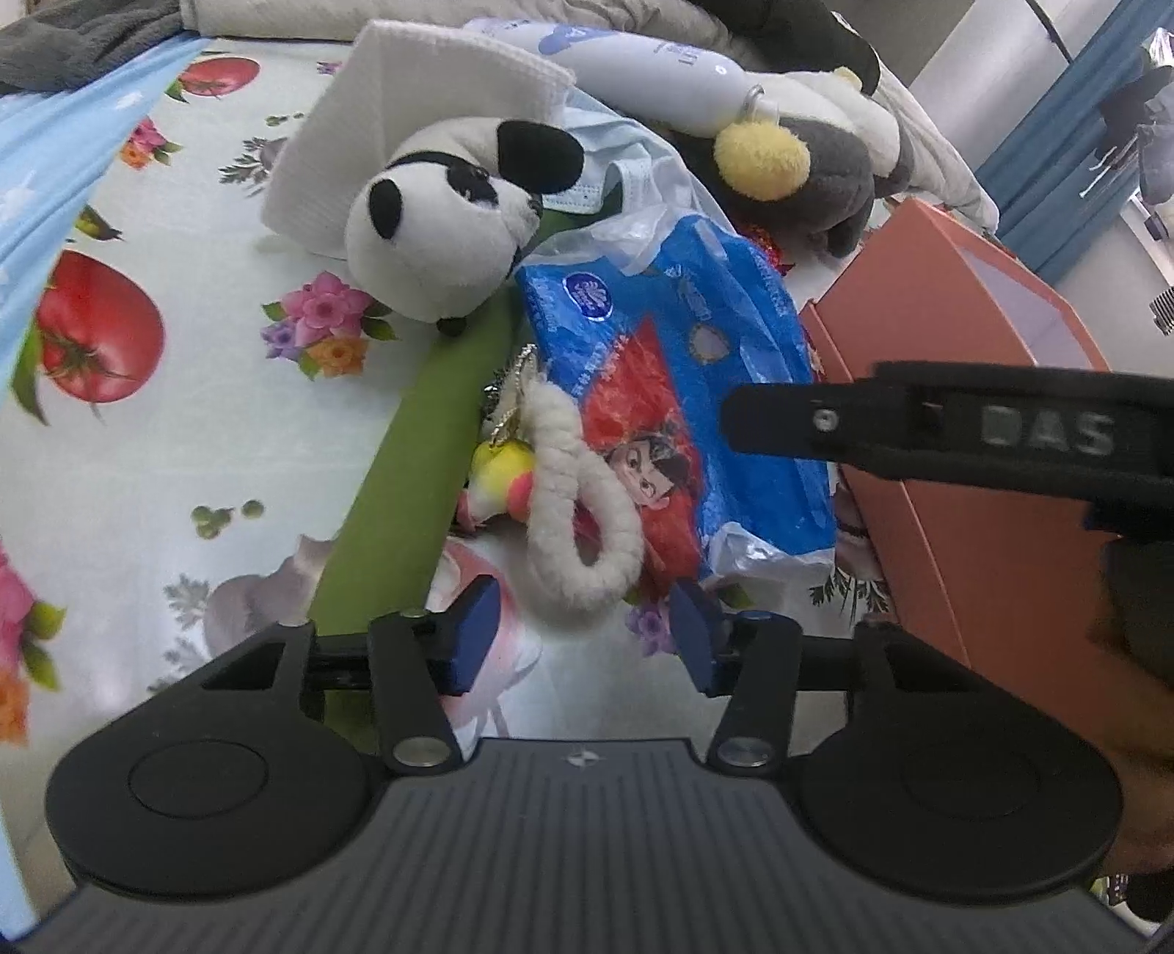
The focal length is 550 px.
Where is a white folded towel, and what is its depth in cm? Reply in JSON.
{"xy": [412, 96], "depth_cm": 17.4}
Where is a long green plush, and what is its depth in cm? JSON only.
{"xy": [412, 483], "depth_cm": 16.9}
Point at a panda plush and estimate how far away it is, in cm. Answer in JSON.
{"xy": [439, 227], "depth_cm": 15.6}
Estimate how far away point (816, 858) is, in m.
0.040
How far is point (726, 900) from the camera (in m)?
0.037
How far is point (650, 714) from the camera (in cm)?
18.0
